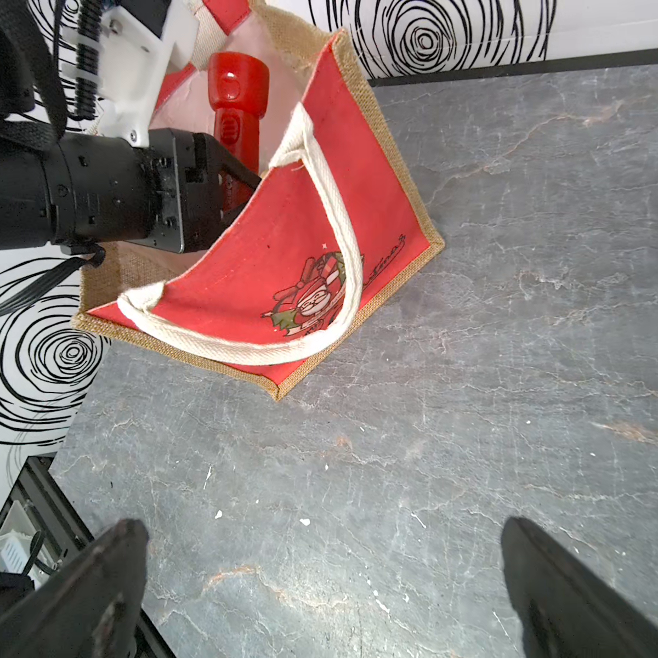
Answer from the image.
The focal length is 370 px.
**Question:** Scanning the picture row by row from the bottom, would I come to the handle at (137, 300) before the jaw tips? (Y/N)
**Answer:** N

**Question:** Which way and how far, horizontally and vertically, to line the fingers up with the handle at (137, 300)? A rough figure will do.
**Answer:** left 12 cm, then up 0 cm

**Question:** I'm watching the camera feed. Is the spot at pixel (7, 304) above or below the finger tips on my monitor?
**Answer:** above

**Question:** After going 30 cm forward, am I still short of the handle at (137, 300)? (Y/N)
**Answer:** N

